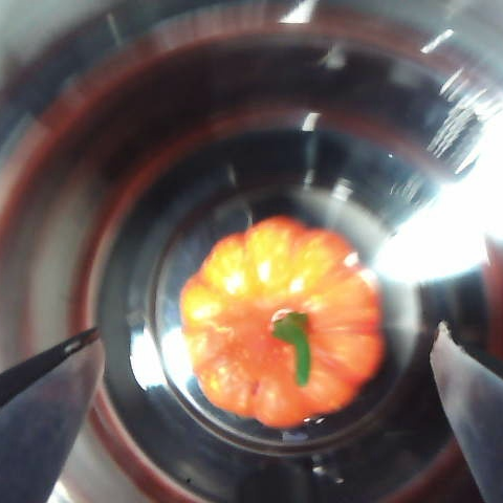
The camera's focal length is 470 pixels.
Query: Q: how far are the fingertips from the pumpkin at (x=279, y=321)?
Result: roughly 0.027 meters
